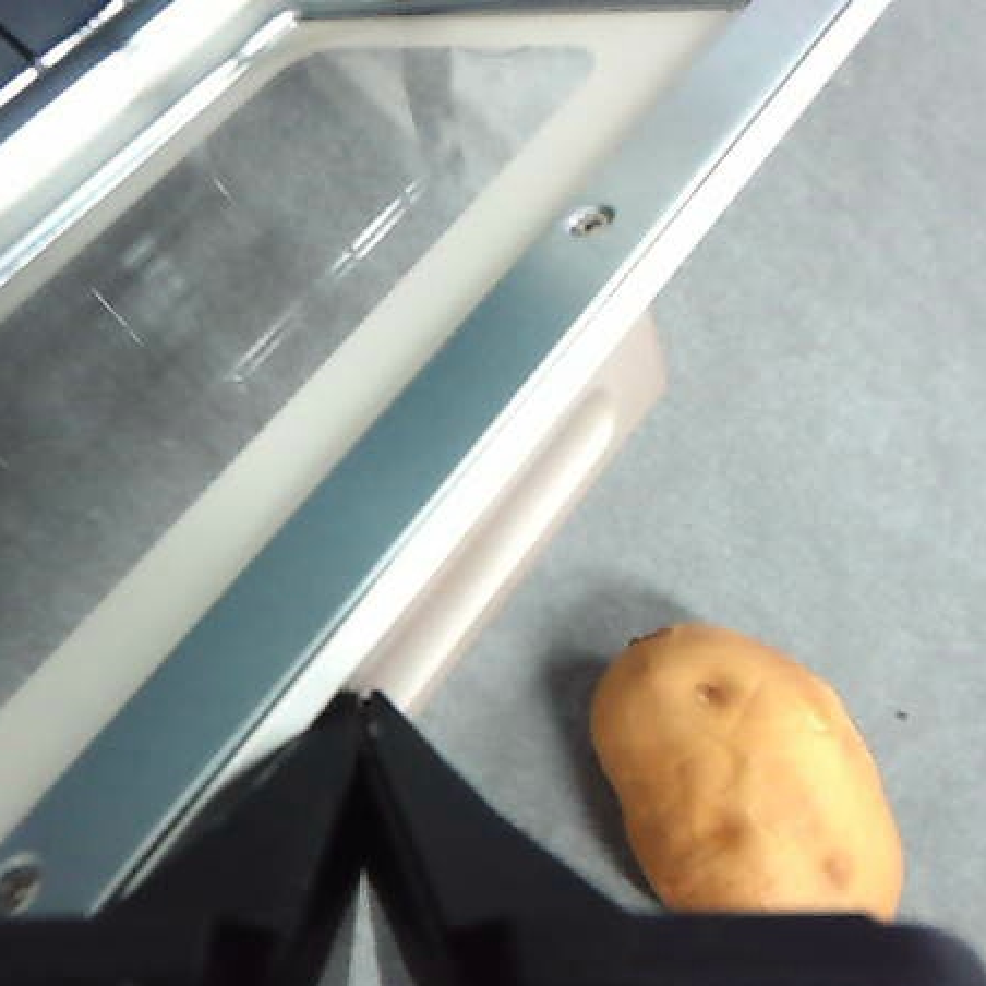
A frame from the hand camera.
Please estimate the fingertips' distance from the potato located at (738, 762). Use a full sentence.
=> The distance from the fingertips to the potato located at (738, 762) is 16.0 cm.
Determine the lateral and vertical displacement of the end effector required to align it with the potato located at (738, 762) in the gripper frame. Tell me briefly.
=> You'd move 9.4 cm to the right and 7.2 cm down.
